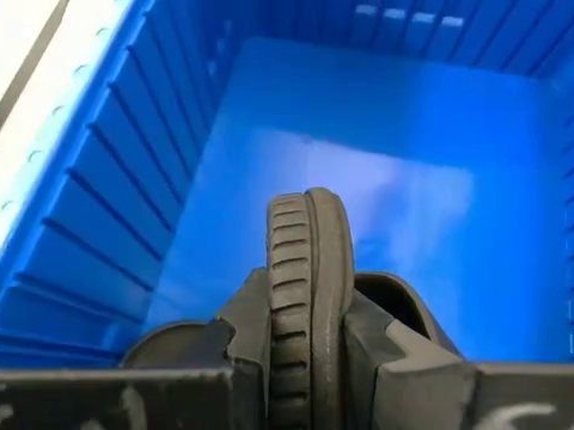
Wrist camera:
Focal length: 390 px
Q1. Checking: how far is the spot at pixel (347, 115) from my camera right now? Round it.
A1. 0.46 m

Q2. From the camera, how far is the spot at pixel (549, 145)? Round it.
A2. 0.45 m

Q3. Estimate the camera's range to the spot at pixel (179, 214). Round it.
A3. 0.40 m

